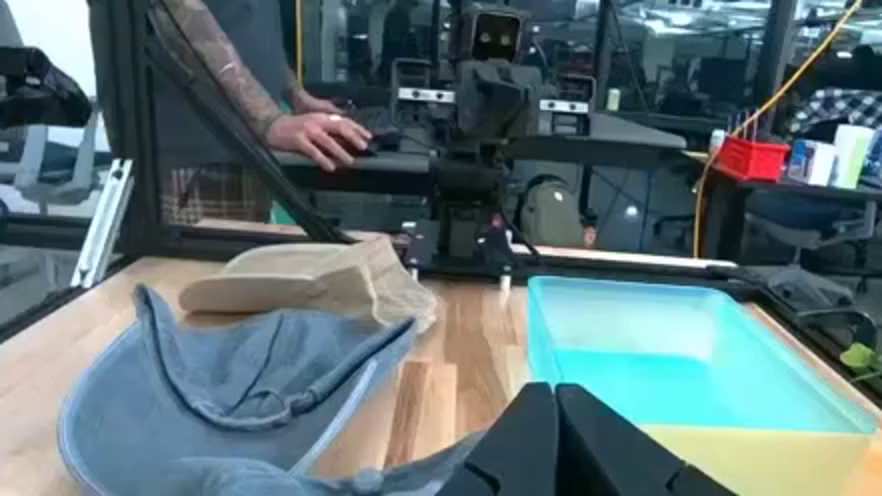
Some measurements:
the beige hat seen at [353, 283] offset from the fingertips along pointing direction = 15.9 in.
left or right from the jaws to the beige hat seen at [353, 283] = Left.
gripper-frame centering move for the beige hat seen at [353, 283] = Left: 5.0 in; down: 4.7 in.
